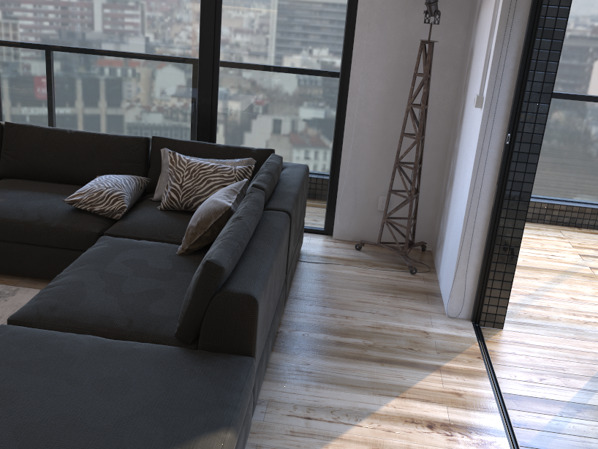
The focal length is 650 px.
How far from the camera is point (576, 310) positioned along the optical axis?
12.8 ft

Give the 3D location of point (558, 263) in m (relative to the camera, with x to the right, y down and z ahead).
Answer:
(1.81, 0.27, 4.58)

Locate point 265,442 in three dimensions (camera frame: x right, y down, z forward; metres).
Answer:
(-0.13, 0.82, 2.47)

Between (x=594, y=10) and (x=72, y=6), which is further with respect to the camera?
(x=594, y=10)

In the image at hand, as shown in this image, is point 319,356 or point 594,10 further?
point 594,10

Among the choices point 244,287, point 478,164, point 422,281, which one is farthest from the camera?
point 422,281

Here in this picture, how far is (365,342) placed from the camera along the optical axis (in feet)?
10.6

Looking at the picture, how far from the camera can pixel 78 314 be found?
99.5 inches

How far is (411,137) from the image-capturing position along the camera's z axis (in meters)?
3.99

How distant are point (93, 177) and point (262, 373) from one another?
1.95 metres

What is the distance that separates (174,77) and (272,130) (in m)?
0.76

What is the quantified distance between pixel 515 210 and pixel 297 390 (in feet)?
4.82

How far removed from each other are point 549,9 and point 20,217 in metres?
2.87

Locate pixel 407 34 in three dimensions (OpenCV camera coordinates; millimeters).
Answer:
(681, -1196, 4062)

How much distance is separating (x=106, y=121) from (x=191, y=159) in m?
1.16

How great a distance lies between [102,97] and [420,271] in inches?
97.5

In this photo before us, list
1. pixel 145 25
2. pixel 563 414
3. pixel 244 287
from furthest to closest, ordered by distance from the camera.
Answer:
pixel 145 25, pixel 563 414, pixel 244 287

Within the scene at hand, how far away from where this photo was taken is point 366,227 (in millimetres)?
4515

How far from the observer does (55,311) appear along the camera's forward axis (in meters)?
2.54

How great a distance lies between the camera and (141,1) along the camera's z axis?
425cm

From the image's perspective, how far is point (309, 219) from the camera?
4628 mm

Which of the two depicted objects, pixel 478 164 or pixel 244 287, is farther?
pixel 478 164

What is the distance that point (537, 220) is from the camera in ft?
17.7
